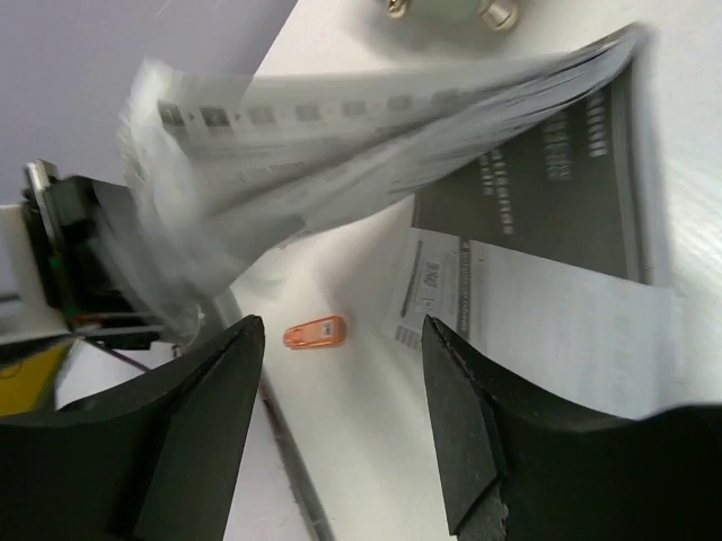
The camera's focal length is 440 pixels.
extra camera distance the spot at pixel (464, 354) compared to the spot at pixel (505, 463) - 4.0cm
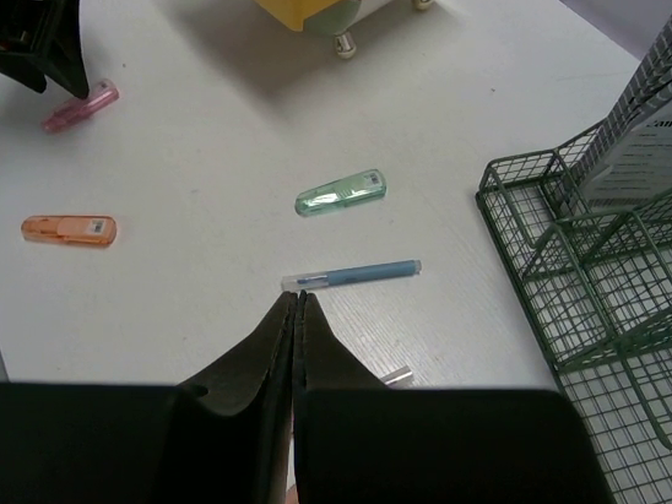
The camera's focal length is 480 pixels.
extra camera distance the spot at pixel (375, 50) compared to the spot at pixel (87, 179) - 8.5cm
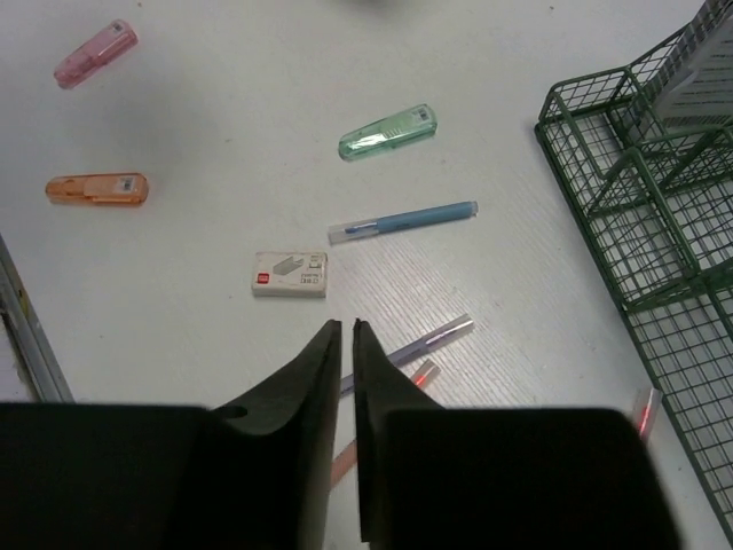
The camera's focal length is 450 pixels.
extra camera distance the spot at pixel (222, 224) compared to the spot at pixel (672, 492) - 7.7cm
